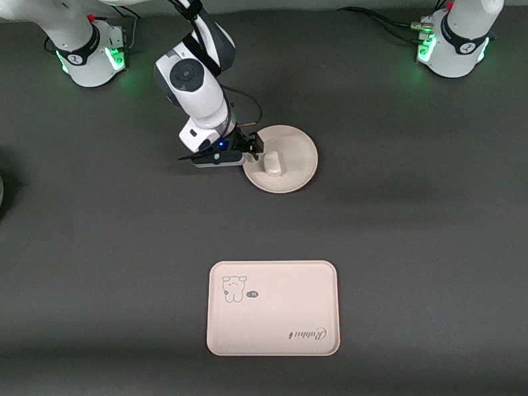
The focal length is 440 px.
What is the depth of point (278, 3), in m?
1.32
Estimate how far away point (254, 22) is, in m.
1.32
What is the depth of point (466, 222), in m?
1.08
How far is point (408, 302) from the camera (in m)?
1.02
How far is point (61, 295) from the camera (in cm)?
106.0
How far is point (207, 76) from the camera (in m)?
0.82
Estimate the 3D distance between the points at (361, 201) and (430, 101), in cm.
36.1
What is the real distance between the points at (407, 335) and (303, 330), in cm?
23.6
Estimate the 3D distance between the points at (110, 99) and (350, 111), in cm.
68.3
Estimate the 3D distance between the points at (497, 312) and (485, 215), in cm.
23.7
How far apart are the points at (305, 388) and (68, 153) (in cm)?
86.4
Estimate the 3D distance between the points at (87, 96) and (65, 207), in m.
0.34
